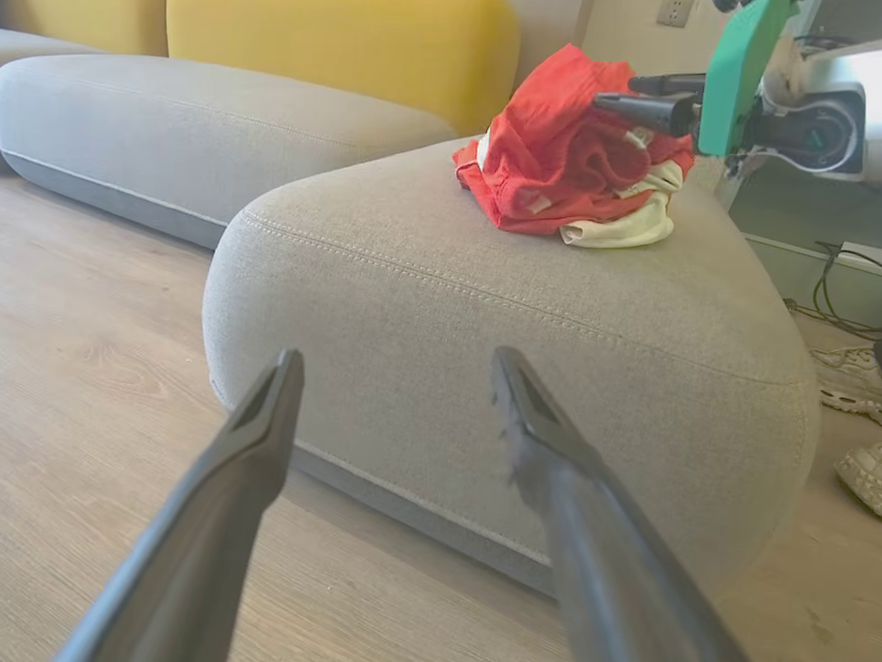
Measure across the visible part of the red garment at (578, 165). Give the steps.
Physical size ≈ 14.7 cm
Edge pixels: (516, 91), (621, 215)
Apparent size = sqrt((621 - 516)^2 + (215 - 91)^2) = 162 px
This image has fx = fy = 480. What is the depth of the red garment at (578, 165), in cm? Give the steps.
Depth = focal length * physical size / apparent size = 480 * 14.7 / 162 = 43.6 cm
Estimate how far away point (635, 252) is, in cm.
42.7
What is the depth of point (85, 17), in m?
1.647
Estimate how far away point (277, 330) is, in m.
0.460
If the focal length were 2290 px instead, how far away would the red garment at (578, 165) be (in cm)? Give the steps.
Depth = focal length * physical size / apparent size = 2290 * 14.7 / 162 = 207.8 cm
